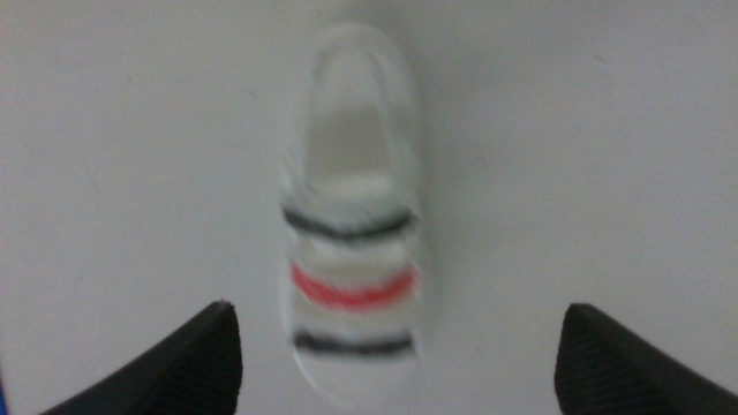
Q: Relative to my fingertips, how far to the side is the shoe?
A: Estimate: 1.1 cm left.
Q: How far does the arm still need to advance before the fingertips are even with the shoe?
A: 5.7 cm from the fingertips.
